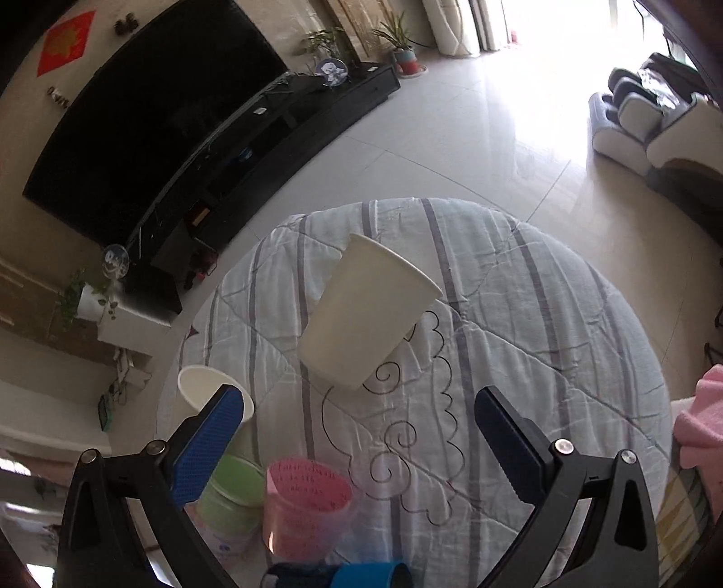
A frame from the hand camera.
**Question:** distance camera the cup near column 368, row 312
**Answer:** 6.6 in

**Question:** What is the depth value of the surface at column 530, row 108?
**Answer:** 40.6 in

**Question:** When you look at this picture and think about how far things are from the camera, which would you say is nearer, the surface at column 311, row 491 or the surface at column 238, row 158?
**Answer:** The surface at column 311, row 491

**Question:** Tell me the distance from the viewpoint to the surface at column 124, row 252.
**Answer:** 43.1 in

**Question:** Find the difference in distance from the camera, the surface at column 208, row 143 versus the surface at column 217, row 290.
**Answer:** 34.6 in

**Question:** camera to the surface at column 298, row 139 distance pls
**Answer:** 51.1 in

